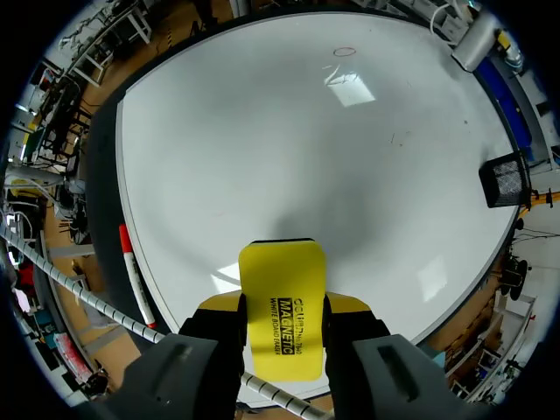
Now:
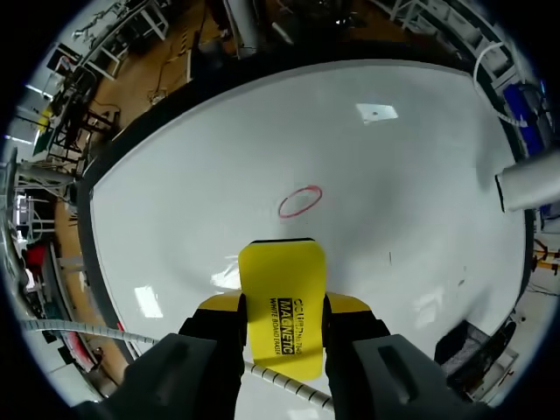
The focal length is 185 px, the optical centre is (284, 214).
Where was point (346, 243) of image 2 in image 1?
[379, 71]
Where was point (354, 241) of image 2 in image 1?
[384, 72]
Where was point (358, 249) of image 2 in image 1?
[388, 75]
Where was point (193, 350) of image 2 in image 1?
on the gripper
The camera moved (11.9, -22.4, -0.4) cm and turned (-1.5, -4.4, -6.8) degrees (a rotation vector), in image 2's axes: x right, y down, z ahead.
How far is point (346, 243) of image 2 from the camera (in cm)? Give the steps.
Match in image 1: (379, 71)
Lens distortion: too large to triangulate
Depth ≈ 17.0 cm
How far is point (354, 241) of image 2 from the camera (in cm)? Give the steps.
Match in image 1: (384, 72)
Lens distortion: too large to triangulate
Depth ≈ 16.9 cm
